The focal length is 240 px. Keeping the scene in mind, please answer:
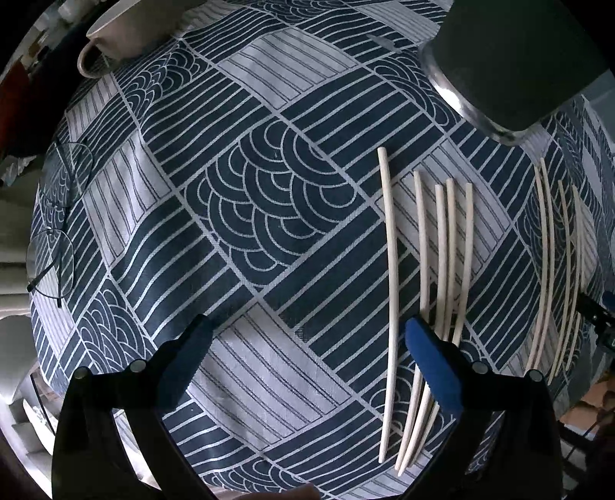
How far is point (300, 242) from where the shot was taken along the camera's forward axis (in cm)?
11.7

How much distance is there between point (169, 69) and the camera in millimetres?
121

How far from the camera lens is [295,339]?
11.3 centimetres

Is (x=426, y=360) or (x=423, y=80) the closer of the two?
(x=426, y=360)

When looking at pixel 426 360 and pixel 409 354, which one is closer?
pixel 426 360

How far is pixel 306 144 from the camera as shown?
0.395ft

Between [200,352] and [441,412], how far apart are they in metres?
0.149

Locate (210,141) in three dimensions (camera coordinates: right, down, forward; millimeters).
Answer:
(-57, -65, 121)

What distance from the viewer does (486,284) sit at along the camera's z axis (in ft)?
0.373

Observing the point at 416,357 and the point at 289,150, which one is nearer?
the point at 416,357

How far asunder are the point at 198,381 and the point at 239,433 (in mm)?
42

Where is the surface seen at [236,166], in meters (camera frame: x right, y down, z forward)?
(-0.038, -0.046, 0.120)

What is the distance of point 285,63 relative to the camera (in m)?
0.126

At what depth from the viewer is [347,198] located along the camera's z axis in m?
0.118

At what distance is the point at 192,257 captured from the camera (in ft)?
0.380

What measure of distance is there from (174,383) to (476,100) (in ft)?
0.753

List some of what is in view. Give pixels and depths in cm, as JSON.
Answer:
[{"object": "tablecloth", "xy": [268, 230], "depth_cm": 11.7}]

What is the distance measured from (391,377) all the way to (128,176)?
20.3 cm
